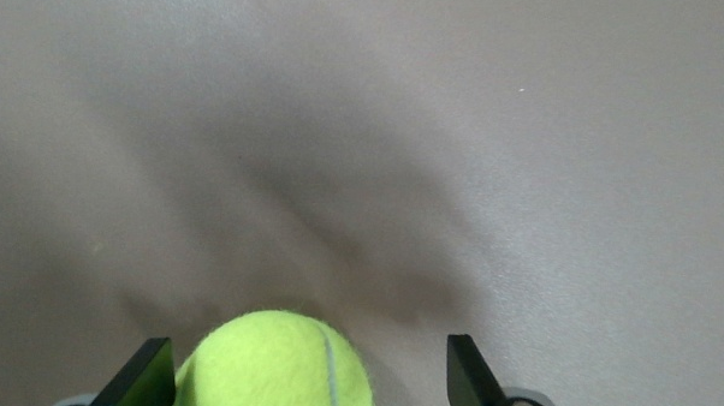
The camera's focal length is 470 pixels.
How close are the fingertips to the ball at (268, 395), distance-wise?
3.6 cm
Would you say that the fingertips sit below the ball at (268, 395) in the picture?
no
